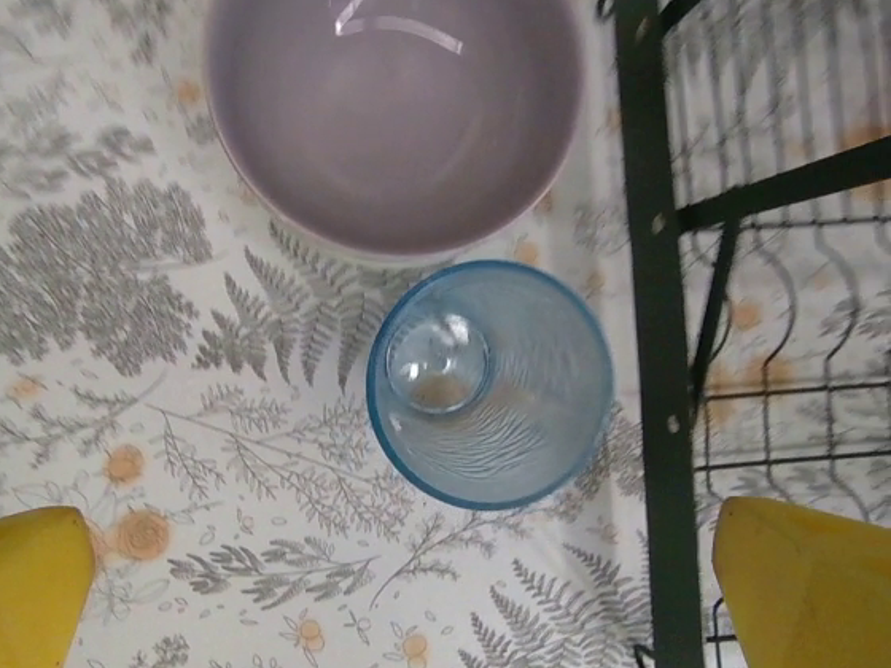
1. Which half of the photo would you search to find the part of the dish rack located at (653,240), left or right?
Right.
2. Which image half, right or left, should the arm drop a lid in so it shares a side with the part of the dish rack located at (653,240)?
Right.
